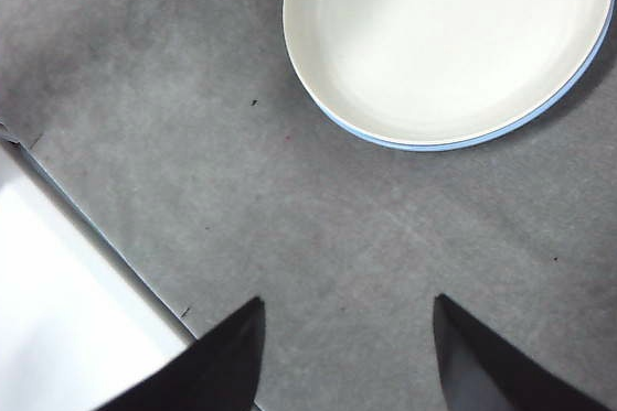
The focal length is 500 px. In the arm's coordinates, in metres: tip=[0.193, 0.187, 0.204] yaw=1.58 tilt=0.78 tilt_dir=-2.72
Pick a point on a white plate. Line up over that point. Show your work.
White plate: pixel (432, 40)
Spot straight below the gripper: (462, 344)
Error right in the picture ≈ -0.005 m
Error up in the picture ≈ 0.193 m
Picture right, in the arm's axes = (cos(yaw), sin(yaw)) = (cos(1.58), sin(1.58)) = (-0.009, 1.000)
Picture up, in the arm's axes = (-sin(yaw), cos(yaw)) = (-1.000, -0.009)
Move = error right × picture right + error up × picture up = -0.005 × (-0.009, 1.000) + 0.193 × (-1.000, -0.009) = (-0.193, -0.007) m
Goal = tip + move = (0.193, 0.187) + (-0.193, -0.007) = (0.000, 0.180) m
Length of the move = √((-0.193)² + (-0.007)²) = 0.193 m
Lined up to begin with (within 0.02 m)? 0.193 ≥ 0.02, so no
